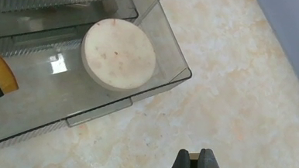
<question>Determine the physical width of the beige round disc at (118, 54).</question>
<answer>Close to 8.7 cm.</answer>
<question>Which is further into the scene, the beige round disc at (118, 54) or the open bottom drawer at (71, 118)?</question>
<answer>the beige round disc</answer>
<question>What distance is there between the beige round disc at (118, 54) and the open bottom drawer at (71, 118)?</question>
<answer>Close to 10.9 cm.</answer>
